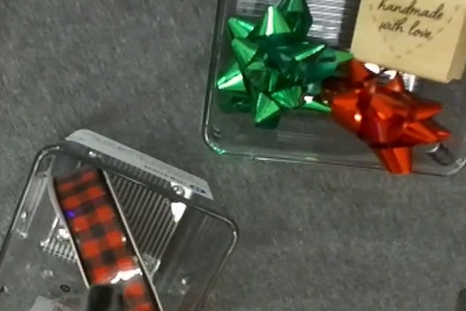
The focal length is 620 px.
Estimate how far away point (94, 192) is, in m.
0.288
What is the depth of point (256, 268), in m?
0.389
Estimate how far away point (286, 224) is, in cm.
37.7
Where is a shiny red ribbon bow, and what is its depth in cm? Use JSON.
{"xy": [378, 111], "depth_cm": 29.3}
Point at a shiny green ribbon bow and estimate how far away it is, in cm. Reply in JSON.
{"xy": [277, 73], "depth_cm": 31.4}
